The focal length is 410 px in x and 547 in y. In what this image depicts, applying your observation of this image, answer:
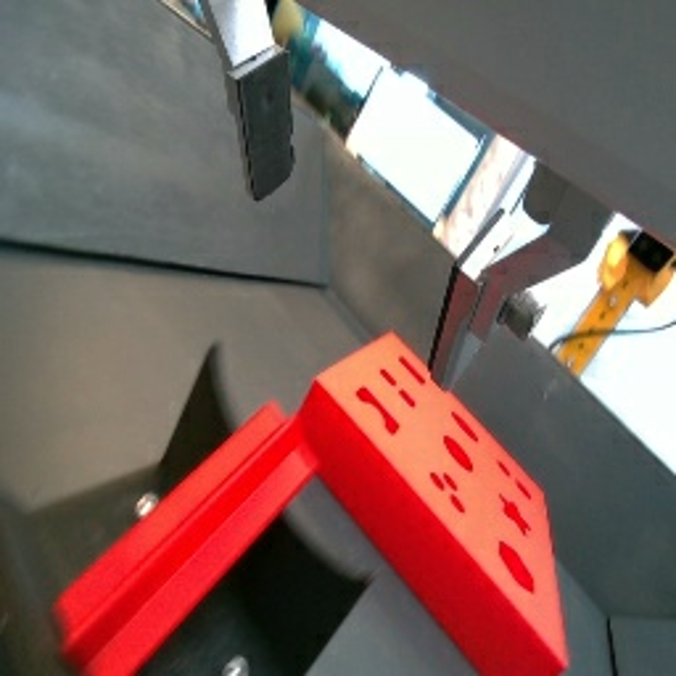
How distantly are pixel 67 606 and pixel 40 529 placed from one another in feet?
0.15

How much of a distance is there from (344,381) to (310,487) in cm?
7.3

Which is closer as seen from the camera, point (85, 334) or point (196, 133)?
point (85, 334)

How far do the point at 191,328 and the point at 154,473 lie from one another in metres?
0.14

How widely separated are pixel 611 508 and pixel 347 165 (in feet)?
1.69

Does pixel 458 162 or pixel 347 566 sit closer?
pixel 347 566

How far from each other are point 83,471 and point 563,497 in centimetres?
52.8

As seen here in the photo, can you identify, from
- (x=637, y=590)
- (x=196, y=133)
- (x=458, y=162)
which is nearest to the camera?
(x=196, y=133)

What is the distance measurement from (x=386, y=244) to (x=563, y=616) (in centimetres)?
41.9

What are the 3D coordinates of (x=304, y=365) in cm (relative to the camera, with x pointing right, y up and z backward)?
(-2.7, -2.2, -44.4)

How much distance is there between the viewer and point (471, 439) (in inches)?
17.61

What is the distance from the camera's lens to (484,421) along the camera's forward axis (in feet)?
1.83

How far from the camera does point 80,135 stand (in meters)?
0.33

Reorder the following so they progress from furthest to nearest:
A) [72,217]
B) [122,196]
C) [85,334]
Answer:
1. [122,196]
2. [72,217]
3. [85,334]

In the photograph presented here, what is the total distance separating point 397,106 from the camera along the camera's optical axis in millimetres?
2169

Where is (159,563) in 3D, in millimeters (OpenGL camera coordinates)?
(-64, -63, -153)

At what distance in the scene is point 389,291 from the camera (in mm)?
626

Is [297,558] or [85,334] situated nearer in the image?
[297,558]

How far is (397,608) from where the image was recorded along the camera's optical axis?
0.952ft

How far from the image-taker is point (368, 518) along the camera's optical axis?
321mm

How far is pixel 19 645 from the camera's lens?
0.416 ft

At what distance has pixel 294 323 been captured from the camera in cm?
49.8

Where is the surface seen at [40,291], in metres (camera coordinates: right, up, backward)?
(-0.198, 0.024, -0.280)
